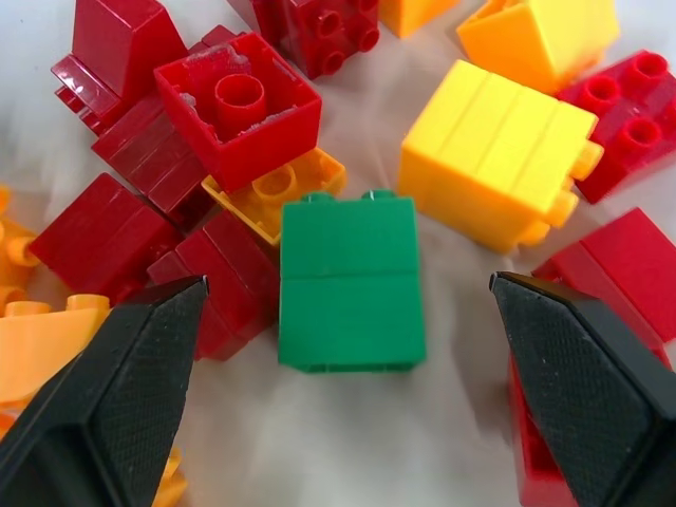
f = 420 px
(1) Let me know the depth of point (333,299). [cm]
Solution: 10 cm
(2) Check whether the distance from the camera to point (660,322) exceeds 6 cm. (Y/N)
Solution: Y
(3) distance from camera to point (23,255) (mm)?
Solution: 115 mm
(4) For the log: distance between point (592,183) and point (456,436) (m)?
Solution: 0.08 m
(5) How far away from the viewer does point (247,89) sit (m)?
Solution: 0.11 m
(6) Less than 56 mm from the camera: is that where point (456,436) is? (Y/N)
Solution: N
